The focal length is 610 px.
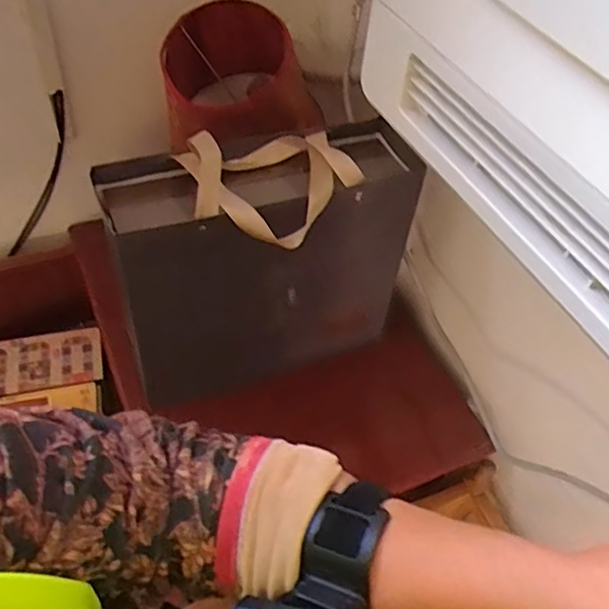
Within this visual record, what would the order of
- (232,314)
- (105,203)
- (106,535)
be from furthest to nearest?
(232,314)
(105,203)
(106,535)

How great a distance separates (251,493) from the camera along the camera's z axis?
30.0 centimetres

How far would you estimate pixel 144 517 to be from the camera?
287 mm

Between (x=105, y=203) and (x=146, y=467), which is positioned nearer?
(x=146, y=467)

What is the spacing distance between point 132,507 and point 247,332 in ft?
1.805

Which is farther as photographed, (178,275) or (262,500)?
(178,275)

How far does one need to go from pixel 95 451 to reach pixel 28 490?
0.039 m

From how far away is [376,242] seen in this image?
29.65 inches

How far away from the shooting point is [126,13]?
739 millimetres

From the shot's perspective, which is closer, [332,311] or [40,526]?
[40,526]

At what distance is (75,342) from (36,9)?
57.1 centimetres

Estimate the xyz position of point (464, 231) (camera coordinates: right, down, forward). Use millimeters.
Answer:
(234, -107, 889)

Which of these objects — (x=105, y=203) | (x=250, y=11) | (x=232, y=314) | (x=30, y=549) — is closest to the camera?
(x=30, y=549)

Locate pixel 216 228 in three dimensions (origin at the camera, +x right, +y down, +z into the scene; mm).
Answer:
(-89, -77, 618)

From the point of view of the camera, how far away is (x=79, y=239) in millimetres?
1000

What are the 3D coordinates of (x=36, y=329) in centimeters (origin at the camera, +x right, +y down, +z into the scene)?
(-47.5, 4.4, 107.7)

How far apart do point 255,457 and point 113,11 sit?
61.8 cm

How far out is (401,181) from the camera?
2.251ft

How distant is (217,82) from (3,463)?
761mm

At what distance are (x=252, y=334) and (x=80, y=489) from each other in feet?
1.868

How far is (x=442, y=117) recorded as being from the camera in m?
0.501

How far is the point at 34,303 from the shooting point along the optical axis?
1031 millimetres

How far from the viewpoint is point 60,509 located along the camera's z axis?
25.4 centimetres
